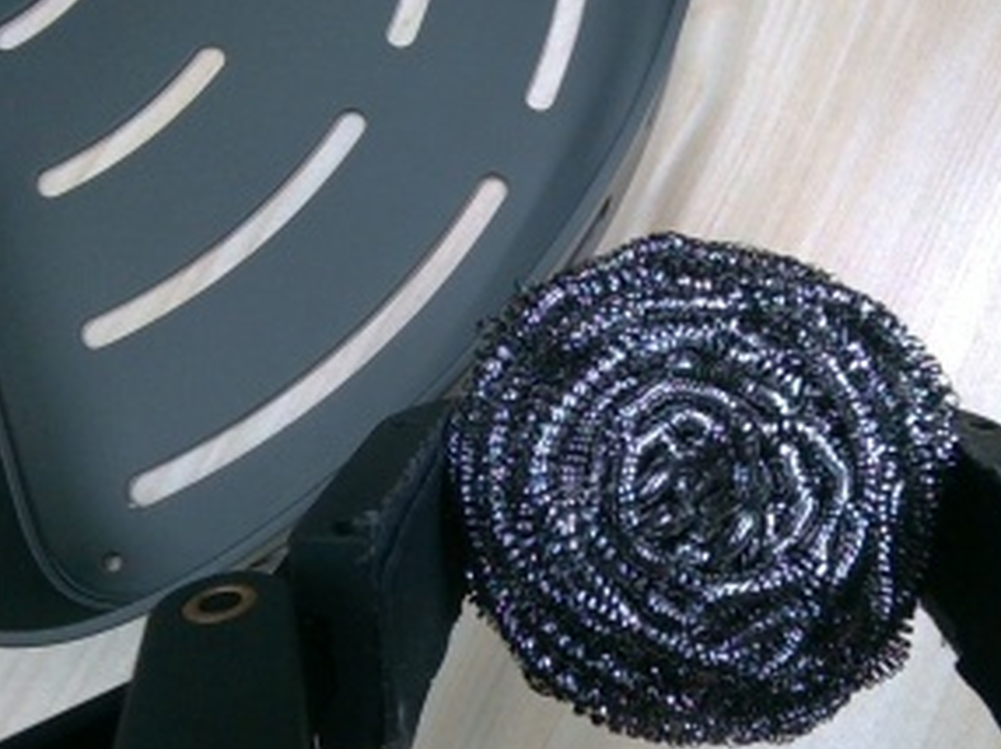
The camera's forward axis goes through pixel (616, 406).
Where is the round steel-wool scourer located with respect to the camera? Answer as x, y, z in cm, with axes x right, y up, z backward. [0.9, -0.4, -8.0]
